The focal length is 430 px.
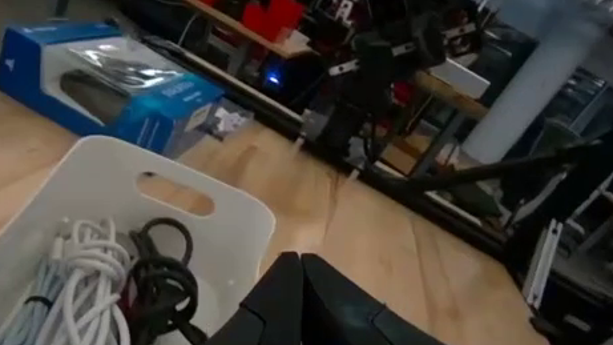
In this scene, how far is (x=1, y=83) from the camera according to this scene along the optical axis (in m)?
0.413

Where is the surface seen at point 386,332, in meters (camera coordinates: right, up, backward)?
(0.012, -0.025, -0.066)

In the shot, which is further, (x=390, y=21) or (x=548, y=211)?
(x=548, y=211)

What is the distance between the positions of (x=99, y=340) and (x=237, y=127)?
1.607ft

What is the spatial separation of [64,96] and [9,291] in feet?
0.919

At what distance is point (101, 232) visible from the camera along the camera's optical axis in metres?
0.269

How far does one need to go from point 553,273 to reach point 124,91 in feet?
2.505

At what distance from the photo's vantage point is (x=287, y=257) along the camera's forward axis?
0.100 meters

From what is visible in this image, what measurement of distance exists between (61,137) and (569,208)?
0.734 meters

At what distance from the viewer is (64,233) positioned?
253 mm

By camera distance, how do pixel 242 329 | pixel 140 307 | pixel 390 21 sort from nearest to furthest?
pixel 242 329 < pixel 140 307 < pixel 390 21

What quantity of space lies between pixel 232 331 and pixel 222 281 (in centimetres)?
27.3

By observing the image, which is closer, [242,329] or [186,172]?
[242,329]

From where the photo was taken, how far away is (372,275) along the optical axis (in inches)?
19.40

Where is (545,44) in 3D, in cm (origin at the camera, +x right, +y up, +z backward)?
(246.0, 131.2, -479.7)

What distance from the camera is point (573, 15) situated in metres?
4.715

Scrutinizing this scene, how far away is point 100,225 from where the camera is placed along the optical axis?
283mm

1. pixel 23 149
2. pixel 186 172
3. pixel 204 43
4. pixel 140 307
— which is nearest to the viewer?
pixel 140 307

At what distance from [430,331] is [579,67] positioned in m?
5.207

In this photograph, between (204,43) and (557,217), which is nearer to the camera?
(557,217)

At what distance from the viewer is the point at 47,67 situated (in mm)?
411

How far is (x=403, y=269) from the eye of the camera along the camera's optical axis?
54.6 cm

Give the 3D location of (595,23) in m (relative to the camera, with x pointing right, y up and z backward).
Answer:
(2.861, 1.476, -4.687)
